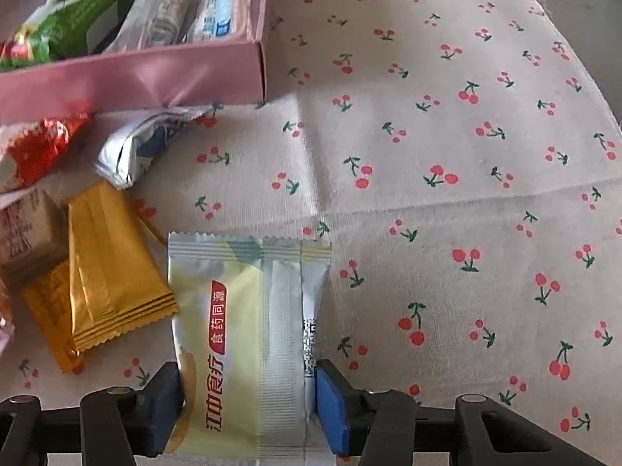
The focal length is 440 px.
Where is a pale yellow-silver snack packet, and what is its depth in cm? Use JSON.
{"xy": [248, 295], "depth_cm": 12.5}
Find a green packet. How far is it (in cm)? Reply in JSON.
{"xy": [83, 14], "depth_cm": 22.9}
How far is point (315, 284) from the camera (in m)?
0.124
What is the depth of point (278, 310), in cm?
12.3
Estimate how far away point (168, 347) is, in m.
0.188
